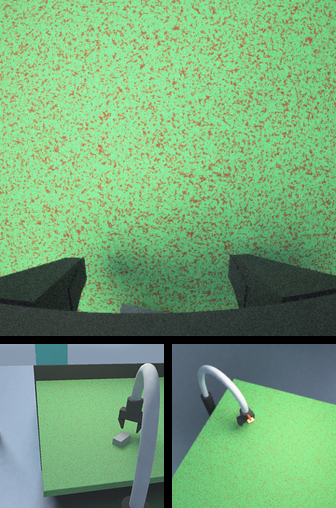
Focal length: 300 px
distance camera to pixel (197, 97) = 14.0 centimeters
depth reading for pixel (22, 78) = 13.5 centimeters
Euclidean distance pixel (17, 110) to pixel (261, 0) = 13.4 centimeters
depth at pixel (263, 181) = 14.9 centimeters
range to pixel (302, 195) = 15.2 centimeters
pixel (261, 0) depth (from camera) = 13.2 centimeters
